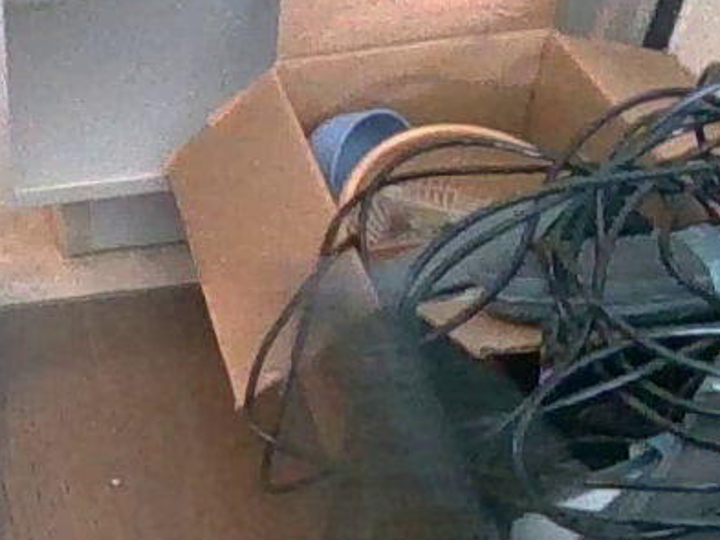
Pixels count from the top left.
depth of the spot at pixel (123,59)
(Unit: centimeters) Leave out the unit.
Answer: 115.3
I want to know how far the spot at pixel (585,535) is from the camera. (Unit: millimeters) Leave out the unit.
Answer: 585
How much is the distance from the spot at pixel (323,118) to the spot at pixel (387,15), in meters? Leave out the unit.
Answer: 0.100
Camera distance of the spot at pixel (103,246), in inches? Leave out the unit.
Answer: 43.8
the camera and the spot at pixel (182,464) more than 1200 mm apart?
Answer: no
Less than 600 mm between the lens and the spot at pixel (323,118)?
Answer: no
